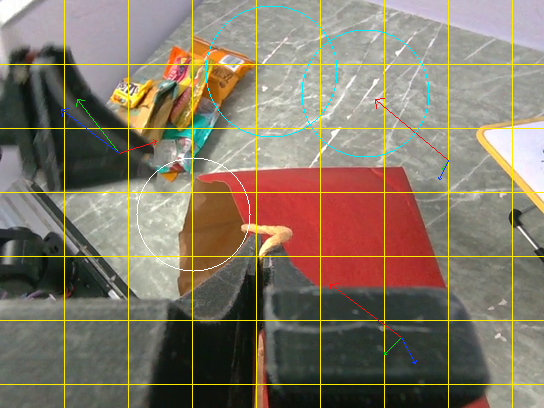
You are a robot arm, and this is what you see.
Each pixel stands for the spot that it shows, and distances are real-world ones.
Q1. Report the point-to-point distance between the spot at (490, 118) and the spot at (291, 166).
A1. Roughly 31.5 cm

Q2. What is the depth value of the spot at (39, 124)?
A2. Roughly 25.0 cm

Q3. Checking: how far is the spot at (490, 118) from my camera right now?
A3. Roughly 50.4 cm

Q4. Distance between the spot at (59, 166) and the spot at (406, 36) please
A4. Roughly 59.7 cm

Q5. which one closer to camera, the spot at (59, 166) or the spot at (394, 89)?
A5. The spot at (59, 166)

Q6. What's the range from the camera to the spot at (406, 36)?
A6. Roughly 60.3 cm

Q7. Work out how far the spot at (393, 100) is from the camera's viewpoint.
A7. Roughly 56.0 cm

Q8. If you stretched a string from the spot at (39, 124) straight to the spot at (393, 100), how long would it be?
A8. Roughly 49.8 cm

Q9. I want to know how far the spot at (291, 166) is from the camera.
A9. Roughly 56.5 cm

